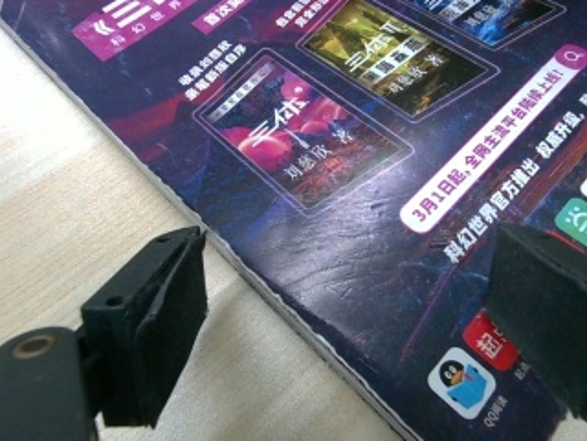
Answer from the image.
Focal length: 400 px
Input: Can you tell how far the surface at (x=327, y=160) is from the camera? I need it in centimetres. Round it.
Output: ~12 centimetres
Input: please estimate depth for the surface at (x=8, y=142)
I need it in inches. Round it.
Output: ~6 inches
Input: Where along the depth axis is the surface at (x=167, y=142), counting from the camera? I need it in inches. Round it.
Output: ~5 inches
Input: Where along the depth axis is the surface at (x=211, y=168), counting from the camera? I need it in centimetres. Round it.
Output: ~13 centimetres
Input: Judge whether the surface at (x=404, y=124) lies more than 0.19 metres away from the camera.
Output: no
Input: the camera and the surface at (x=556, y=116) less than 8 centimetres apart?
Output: no
